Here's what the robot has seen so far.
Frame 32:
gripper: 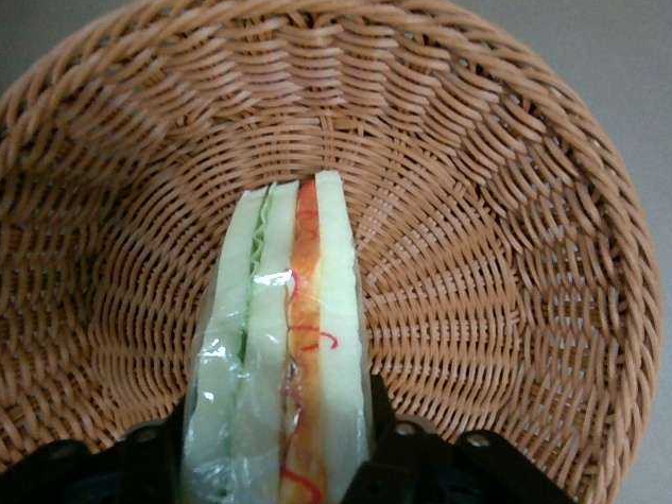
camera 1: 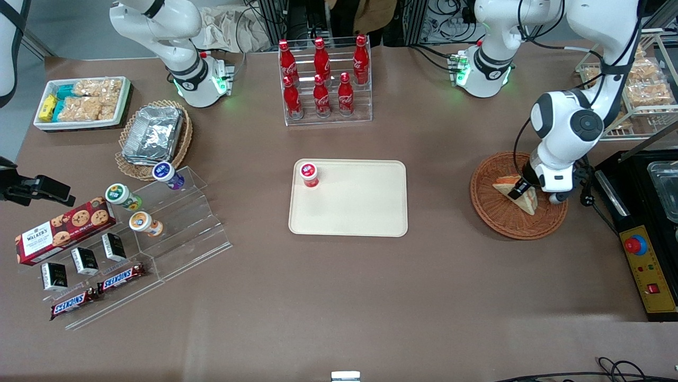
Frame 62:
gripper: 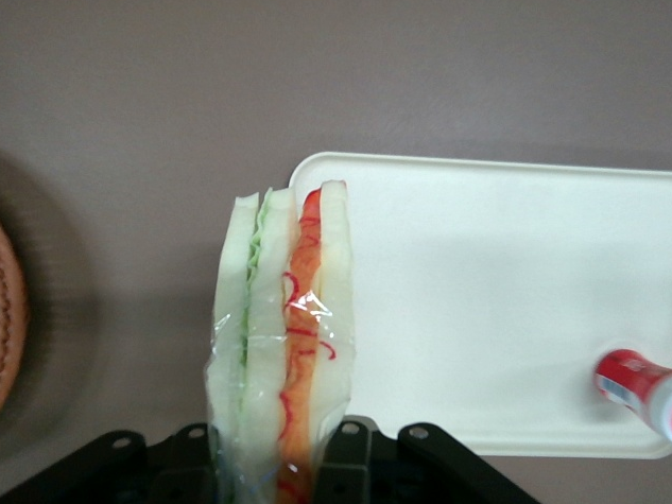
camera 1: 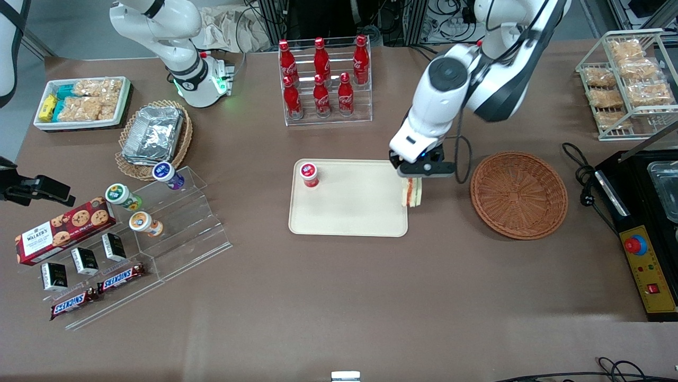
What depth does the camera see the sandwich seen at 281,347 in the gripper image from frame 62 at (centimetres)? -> Roughly 12.3 centimetres
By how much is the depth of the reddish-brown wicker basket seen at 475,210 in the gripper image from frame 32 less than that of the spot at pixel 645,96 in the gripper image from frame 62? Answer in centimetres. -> 16.2 centimetres
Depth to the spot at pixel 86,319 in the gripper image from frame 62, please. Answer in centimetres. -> Roughly 36.9 centimetres
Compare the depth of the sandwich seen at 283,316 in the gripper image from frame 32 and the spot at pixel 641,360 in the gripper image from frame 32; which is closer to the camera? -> The sandwich seen at 283,316 in the gripper image from frame 32
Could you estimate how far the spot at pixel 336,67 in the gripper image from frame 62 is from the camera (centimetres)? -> Roughly 35.6 centimetres
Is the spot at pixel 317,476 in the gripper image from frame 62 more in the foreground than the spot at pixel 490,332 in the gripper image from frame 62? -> Yep
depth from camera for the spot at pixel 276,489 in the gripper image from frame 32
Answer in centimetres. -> Roughly 11.4 centimetres
